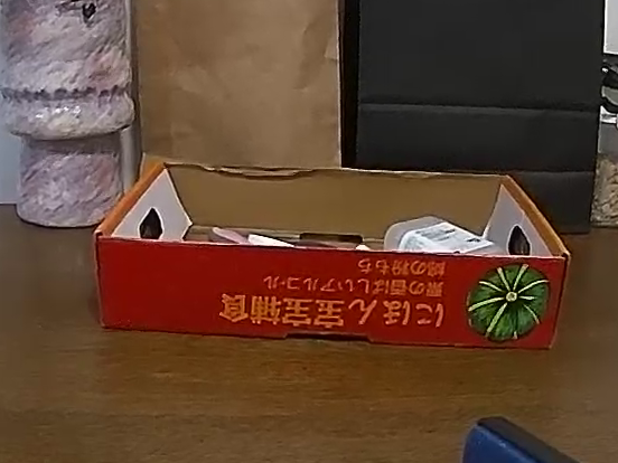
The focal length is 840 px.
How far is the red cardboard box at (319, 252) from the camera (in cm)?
56.7
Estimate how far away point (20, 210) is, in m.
0.82
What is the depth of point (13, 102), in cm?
77.1
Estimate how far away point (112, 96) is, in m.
0.78
